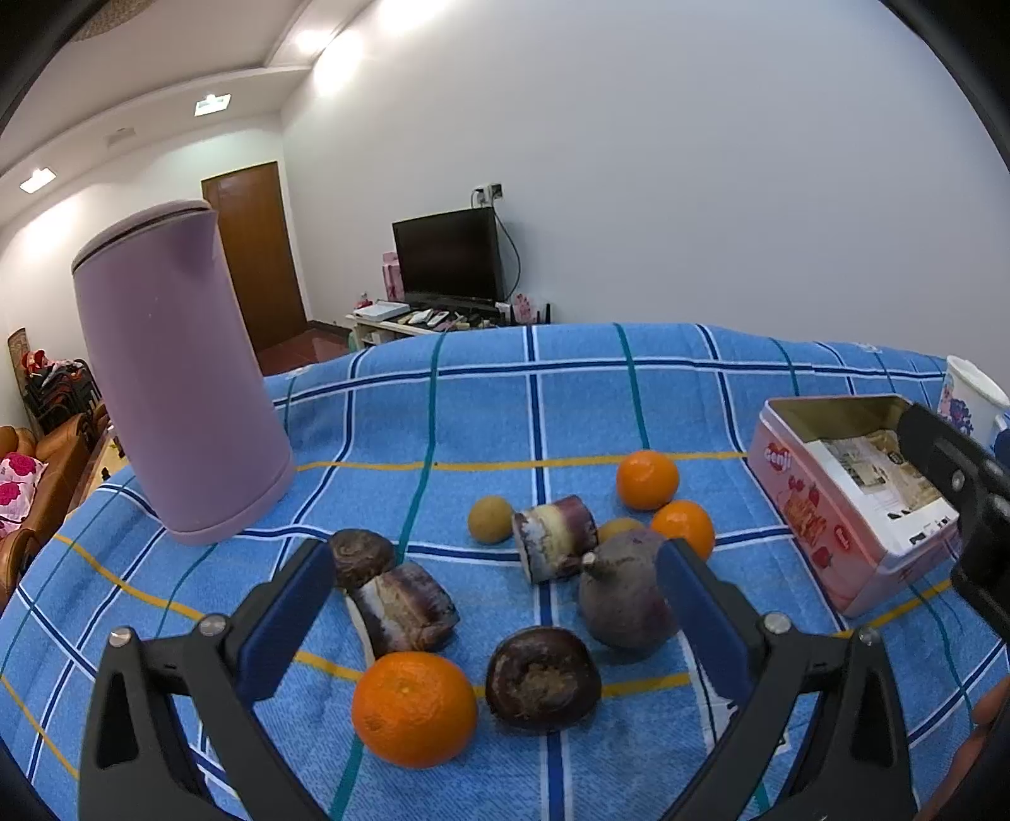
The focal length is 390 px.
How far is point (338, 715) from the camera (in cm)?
12.2
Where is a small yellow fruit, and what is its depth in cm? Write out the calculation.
Pixel: (489, 520)
Edge pixels: (490, 496), (490, 544)
Apparent size = 544 - 496 = 48 px
Actual size ≈ 2.6 cm
Distance from the camera = focal length · actual size / apparent size = 390 · 2.6 / 48 = 21.1 cm
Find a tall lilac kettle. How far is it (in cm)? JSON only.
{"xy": [173, 360], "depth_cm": 17.4}
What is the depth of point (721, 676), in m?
0.060
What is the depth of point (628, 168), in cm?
108.6
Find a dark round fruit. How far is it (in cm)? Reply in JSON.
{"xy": [541, 685], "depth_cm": 11.5}
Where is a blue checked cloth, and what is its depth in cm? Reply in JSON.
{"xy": [521, 414], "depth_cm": 28.9}
